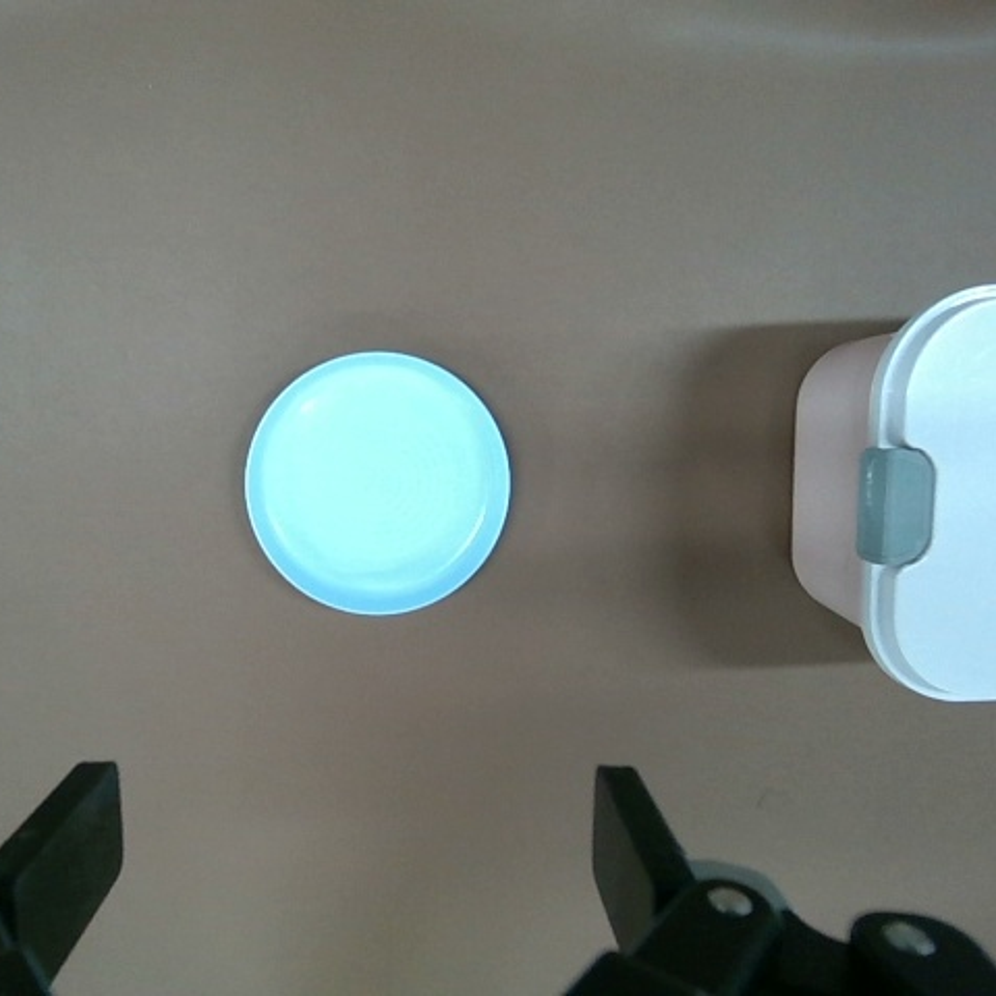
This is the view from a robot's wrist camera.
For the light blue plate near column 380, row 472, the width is 7.3 inches.
